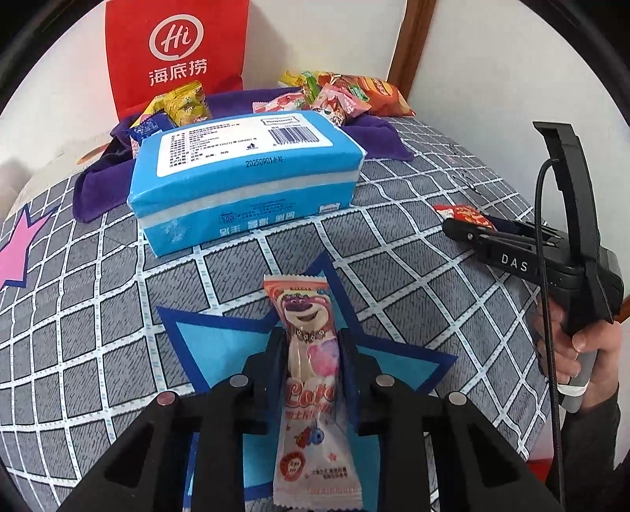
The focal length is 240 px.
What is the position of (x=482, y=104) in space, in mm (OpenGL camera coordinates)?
(416, 415, -366)

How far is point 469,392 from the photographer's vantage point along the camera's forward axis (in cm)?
11.4

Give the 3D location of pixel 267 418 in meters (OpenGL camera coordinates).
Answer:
(-0.013, -0.044, -0.064)

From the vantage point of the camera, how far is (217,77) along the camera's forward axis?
0.898 ft

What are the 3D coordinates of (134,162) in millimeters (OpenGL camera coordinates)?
(-155, 98, -153)

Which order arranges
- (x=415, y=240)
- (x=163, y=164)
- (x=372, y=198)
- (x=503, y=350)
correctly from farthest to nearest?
(x=372, y=198)
(x=415, y=240)
(x=503, y=350)
(x=163, y=164)

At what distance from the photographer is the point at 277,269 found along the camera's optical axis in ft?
0.492

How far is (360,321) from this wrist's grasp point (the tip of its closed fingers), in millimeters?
29

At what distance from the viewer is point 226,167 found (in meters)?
0.121

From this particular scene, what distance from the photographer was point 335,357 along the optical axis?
0.324ft

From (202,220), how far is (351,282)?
10.2cm

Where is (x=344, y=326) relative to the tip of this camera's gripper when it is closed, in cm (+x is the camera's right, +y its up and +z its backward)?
(1.9, 0.6, -0.2)

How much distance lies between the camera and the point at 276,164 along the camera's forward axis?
133 mm

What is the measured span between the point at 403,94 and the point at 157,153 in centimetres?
72.1

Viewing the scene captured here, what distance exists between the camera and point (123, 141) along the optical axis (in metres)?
0.199

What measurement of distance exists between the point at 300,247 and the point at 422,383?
0.115 m

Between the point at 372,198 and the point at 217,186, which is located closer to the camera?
the point at 217,186

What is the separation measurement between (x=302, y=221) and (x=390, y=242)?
0.229 ft

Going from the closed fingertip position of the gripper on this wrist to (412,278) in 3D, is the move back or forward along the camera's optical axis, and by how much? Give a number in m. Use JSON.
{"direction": "forward", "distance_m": 0.028}

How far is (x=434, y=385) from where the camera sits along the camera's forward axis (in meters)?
0.115

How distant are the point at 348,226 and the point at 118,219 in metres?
0.198

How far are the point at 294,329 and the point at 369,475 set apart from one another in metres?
0.084

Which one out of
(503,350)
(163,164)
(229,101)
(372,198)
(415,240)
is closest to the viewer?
(163,164)

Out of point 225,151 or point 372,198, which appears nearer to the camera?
point 225,151

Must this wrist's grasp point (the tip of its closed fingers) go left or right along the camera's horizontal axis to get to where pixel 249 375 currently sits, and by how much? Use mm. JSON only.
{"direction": "left", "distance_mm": 22}

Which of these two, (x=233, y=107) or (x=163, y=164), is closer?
(x=163, y=164)

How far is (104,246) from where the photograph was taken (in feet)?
0.462
